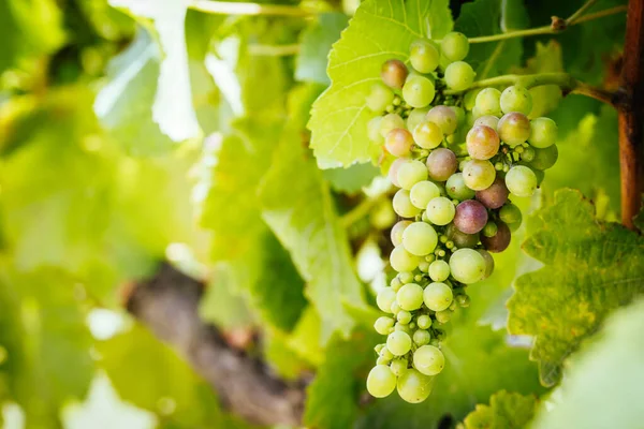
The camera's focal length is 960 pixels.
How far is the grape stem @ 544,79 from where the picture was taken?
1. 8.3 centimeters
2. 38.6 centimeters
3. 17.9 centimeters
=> 2. 38.6 centimeters
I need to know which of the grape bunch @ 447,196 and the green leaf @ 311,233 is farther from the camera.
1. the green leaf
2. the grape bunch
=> 1. the green leaf
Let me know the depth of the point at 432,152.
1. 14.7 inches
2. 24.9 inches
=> 1. 14.7 inches
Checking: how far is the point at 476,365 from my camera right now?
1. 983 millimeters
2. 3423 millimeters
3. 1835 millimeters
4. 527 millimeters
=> 4. 527 millimeters
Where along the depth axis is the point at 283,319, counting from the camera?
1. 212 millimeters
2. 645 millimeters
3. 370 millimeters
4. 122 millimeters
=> 2. 645 millimeters
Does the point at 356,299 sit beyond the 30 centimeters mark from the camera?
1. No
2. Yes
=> 2. Yes
